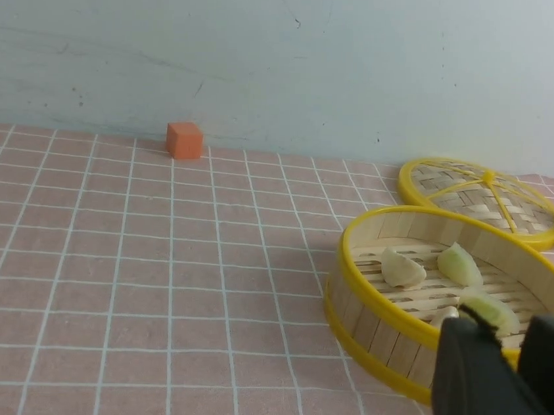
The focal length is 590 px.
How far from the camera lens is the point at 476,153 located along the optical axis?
2.872 feet

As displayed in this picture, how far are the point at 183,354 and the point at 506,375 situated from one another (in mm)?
395

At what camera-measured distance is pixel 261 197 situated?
704 mm

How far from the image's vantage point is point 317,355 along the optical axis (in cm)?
49.4

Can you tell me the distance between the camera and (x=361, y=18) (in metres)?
0.73

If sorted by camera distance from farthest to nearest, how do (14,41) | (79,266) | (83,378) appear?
(14,41) → (79,266) → (83,378)

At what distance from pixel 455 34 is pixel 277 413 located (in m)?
0.55

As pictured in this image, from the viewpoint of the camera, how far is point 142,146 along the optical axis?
0.75 metres

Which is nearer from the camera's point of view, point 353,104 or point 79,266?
point 79,266

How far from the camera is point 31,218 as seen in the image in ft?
1.86

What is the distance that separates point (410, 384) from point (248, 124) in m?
0.42

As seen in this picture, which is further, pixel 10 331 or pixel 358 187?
pixel 358 187

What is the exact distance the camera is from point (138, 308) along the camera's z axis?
495 millimetres

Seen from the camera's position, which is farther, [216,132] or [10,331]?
[216,132]

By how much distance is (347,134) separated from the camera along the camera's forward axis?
2.671 feet

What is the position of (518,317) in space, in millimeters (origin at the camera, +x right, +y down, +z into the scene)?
(219, 100, 542)

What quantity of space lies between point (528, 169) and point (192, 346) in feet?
2.13

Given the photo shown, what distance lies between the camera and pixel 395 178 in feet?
2.72

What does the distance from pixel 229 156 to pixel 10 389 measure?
1.444ft

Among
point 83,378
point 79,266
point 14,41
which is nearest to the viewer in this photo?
point 83,378

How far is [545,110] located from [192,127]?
0.51 m

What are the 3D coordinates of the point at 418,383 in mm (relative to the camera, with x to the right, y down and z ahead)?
(110, 137, 462)

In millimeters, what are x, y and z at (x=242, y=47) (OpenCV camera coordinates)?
(-41, -194, 719)
